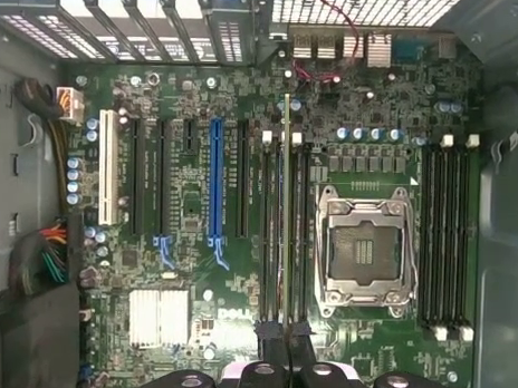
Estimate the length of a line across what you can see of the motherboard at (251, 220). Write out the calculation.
True size: about 30.8 cm
Endpoints: (85, 226), (476, 212)
Size in pixels = sqrt((476 - 85)^2 + (226 - 212)^2) = 391 px
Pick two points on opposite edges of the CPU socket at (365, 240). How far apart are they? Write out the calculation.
True size: about 8.3 cm
Endpoints: (365, 200), (365, 306)
Size in pixels = 306 - 200 = 106 px
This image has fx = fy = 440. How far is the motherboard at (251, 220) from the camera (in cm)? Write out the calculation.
Depth = focal length * true size / size in pixels = 440 * 30.8 / 391 = 34.7 cm
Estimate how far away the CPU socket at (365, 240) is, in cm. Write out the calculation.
Depth = focal length * true size / size in pixels = 440 * 8.3 / 106 = 34.5 cm
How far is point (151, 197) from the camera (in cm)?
34.3
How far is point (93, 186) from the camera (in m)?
0.34
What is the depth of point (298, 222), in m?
0.34
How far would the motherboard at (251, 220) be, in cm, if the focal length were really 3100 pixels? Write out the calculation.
Depth = focal length * true size / size in pixels = 3100 * 30.8 / 391 = 244.2 cm
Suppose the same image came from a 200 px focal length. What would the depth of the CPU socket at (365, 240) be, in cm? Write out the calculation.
Depth = focal length * true size / size in pixels = 200 * 8.3 / 106 = 15.7 cm
